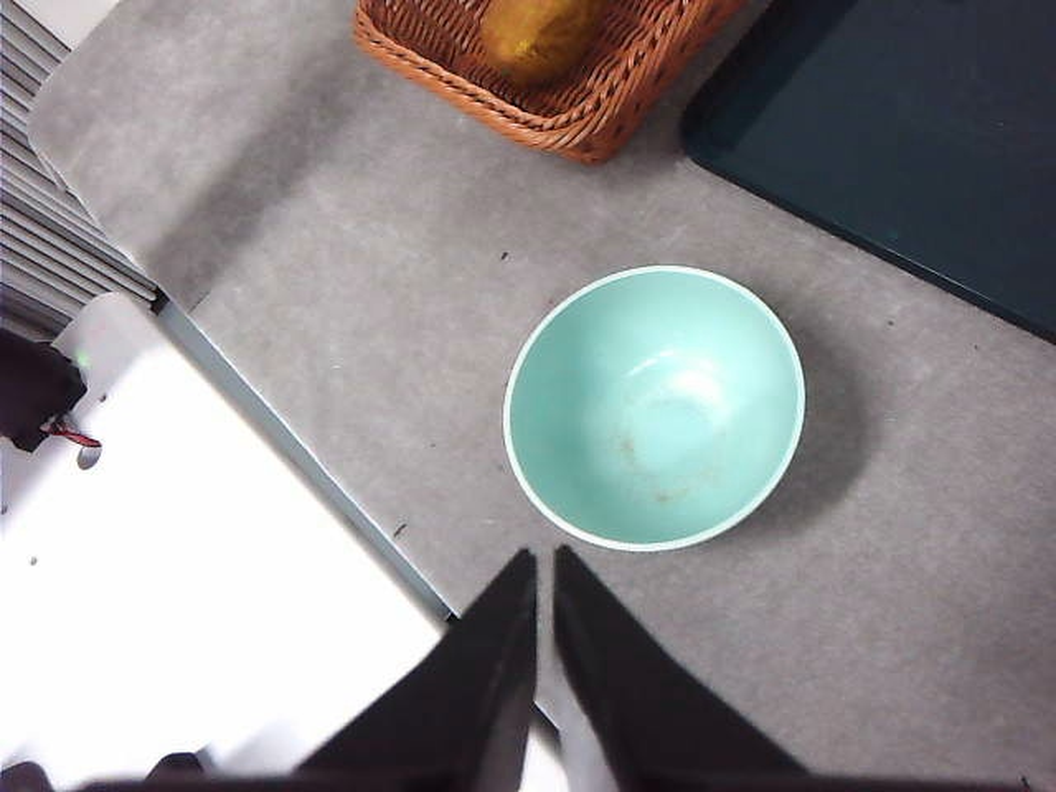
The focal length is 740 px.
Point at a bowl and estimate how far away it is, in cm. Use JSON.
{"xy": [657, 395], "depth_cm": 34.9}
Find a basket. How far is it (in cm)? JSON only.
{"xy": [581, 116], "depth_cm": 34.7}
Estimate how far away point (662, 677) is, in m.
0.081
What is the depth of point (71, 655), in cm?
41.3
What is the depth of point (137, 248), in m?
0.516
